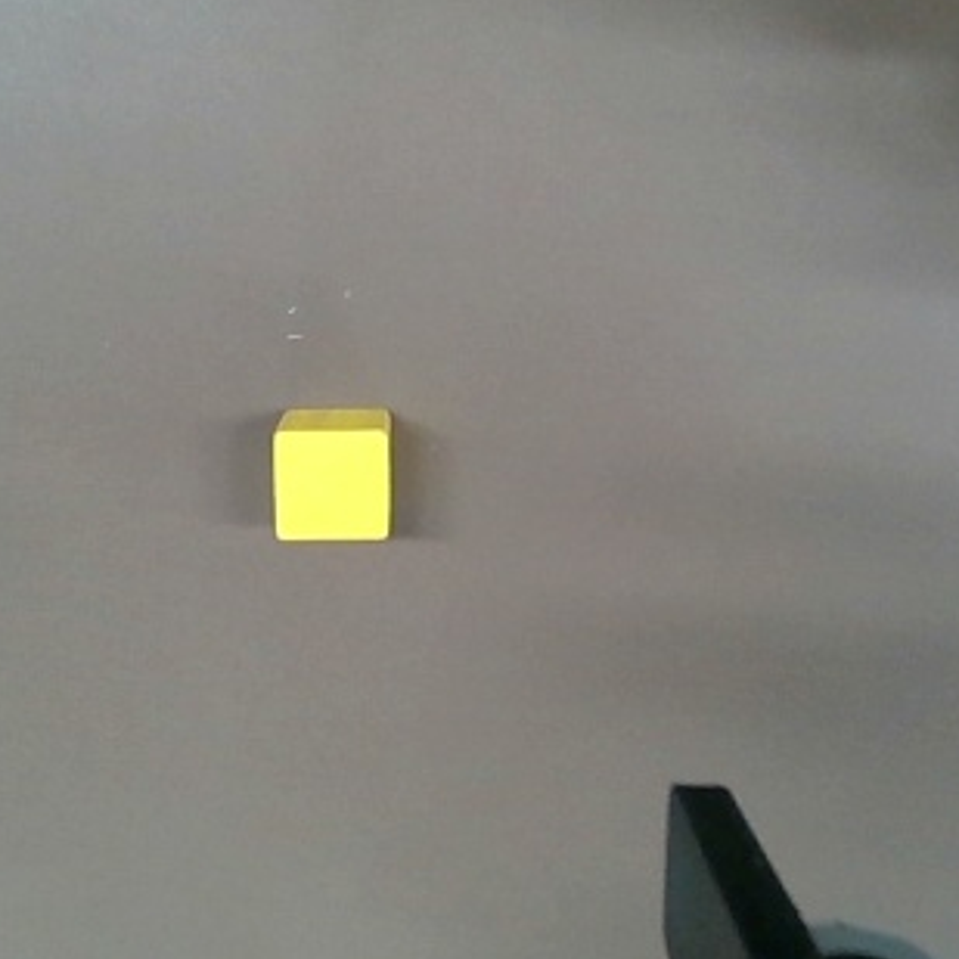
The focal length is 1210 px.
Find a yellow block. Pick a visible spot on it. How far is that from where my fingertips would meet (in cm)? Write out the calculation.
Where the fingertips would meet: at (326, 814), depth ≈ 16.4 cm
Yellow block: at (330, 451), depth ≈ 50.6 cm
Forward = object depth - fingertip depth = 50.6 - 16.4 = 34.2 cm
Right of the fingertips ≈ -2.1 cm
Down from the fingertips ≈ -2.9 cm
Straight-line distance = √(forward² + right² + down²) = √(34.2² + (-2.1)² + (-2.9)²) = 34.4 cm
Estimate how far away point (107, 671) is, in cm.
59.2
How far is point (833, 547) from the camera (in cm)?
57.1
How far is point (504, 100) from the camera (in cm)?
54.1
